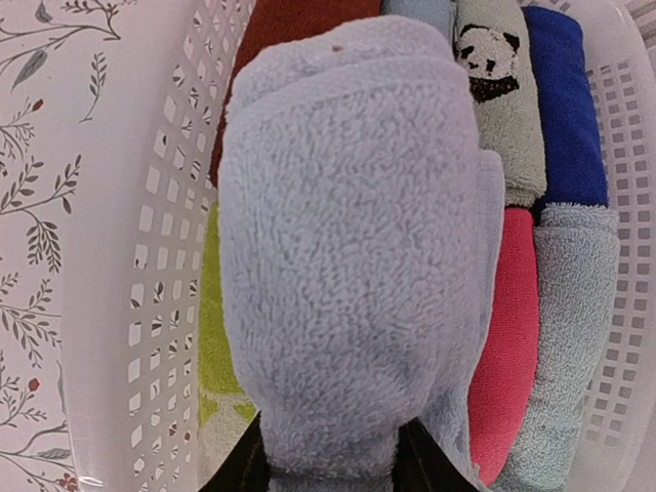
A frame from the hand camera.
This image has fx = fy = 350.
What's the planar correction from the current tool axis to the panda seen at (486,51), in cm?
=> Right by 8.0 centimeters; up by 11.3 centimeters.
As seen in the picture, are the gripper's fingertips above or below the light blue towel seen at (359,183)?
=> Below.
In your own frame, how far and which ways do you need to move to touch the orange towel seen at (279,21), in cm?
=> Left by 2.1 centimeters; up by 11.6 centimeters; forward by 8.2 centimeters.
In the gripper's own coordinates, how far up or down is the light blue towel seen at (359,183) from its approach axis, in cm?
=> Up by 6.9 centimeters.
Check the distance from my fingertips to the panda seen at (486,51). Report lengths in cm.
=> Roughly 17.9 centimeters.
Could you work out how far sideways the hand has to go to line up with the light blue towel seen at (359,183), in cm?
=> Right by 0.4 centimeters.
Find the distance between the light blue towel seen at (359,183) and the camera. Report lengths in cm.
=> Roughly 6.6 centimeters.
